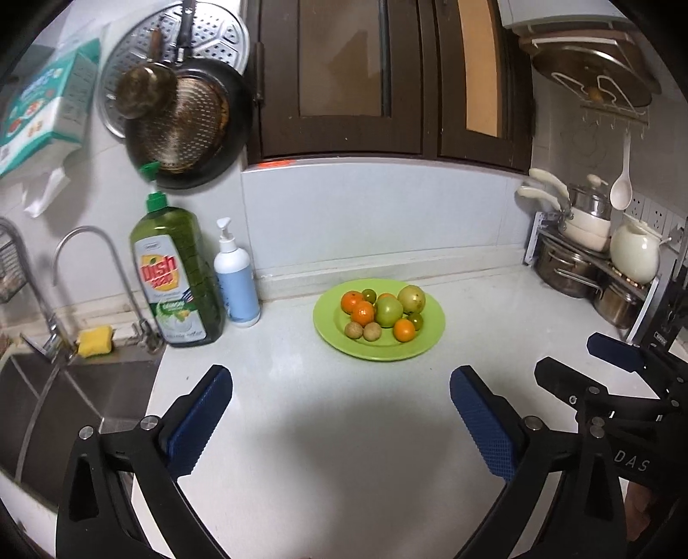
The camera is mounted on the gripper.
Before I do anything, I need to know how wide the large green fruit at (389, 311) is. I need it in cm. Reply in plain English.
The span of the large green fruit at (389, 311) from edge to edge is 4.3 centimeters.
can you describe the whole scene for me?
it's a kitchen with a pale countertop, a metal sink on the left and dark wooden cabinets on the wall. pans hang on the left, pots sit on a rack on the right, and a plate of small round produce is out on the counter. black gripper jaws with blue pads reach in from the bottom of the view.
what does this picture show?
a kitchen counter with a plate of colourful round produce, soap bottles by the sink and cookware around it, seen from behind a pair of gripper jaws.
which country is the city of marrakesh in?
marrakesh is in morocco.
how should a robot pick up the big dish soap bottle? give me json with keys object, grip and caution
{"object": "dish soap bottle", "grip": "hold the body firmly from both sides and keep it upright", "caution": "don't press the pump or squeeze too hard, or soap may come out"}
